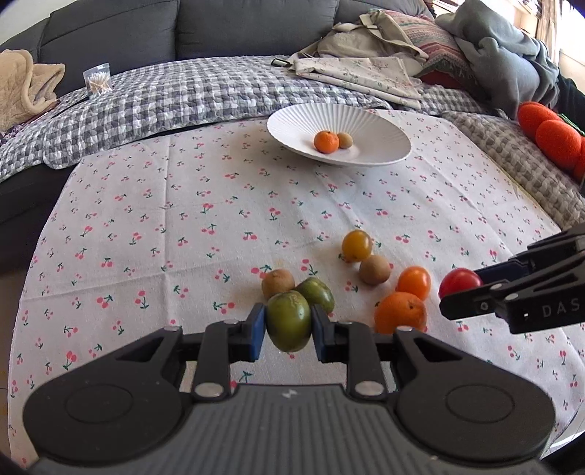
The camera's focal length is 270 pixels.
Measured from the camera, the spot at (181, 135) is 416 mm away.
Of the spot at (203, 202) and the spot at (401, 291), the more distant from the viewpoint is the spot at (203, 202).
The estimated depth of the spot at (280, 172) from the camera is 345 mm.
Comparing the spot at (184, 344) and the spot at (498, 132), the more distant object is the spot at (498, 132).
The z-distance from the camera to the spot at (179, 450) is 39 mm.
